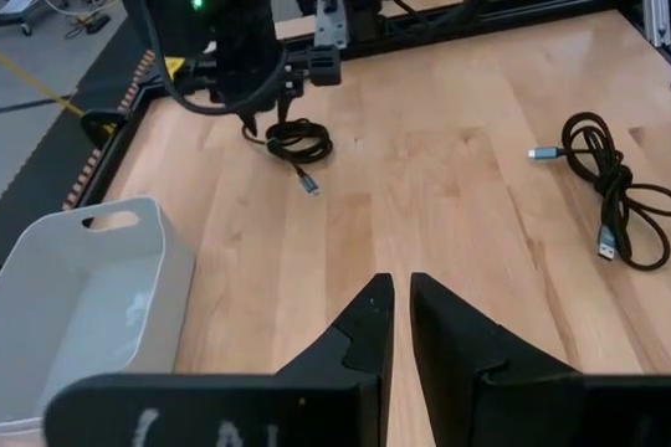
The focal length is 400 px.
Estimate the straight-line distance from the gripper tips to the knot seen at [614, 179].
It's 32.5 cm.
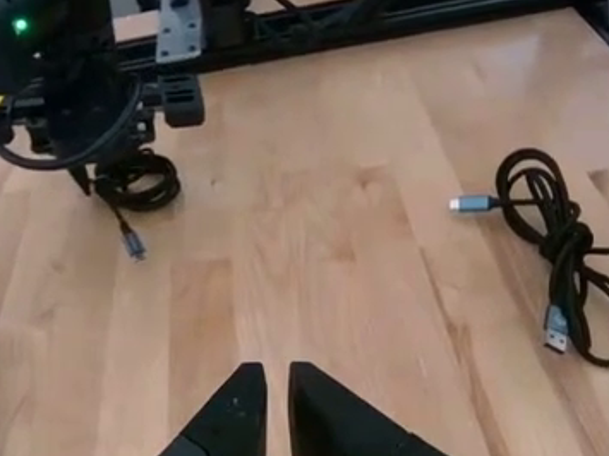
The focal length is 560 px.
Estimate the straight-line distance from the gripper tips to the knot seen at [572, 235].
It's 32.9 cm.
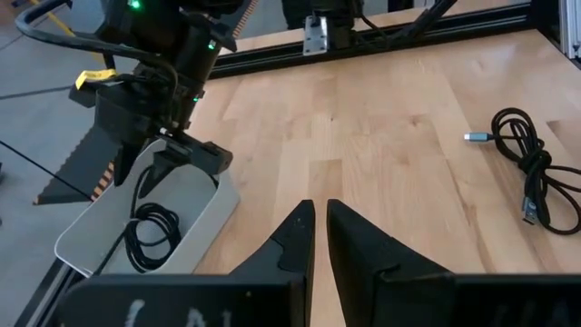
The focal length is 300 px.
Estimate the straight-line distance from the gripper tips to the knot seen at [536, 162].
It's 34.8 cm.
